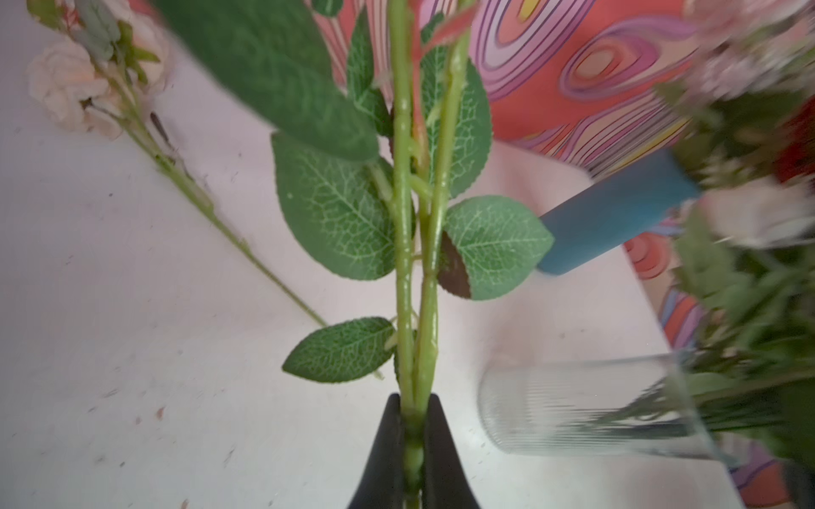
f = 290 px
Question: What is the position of the blue vase expressed in the camera frame? Axes: x right, y up, z forward. Answer in inches.
Answer: 10.3, 1.6, 15.4

Question: What is the 3D position of the big green leaf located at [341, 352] relative to the camera, given as x, y, z in inches with axes x right, y up, z forward?
Answer: -0.9, -1.3, 3.8

Question: Where would the cream peony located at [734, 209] be in the camera's coordinate system (x right, y up, z forward)? Give x, y, z in inches.
Answer: 8.2, 1.0, 7.2

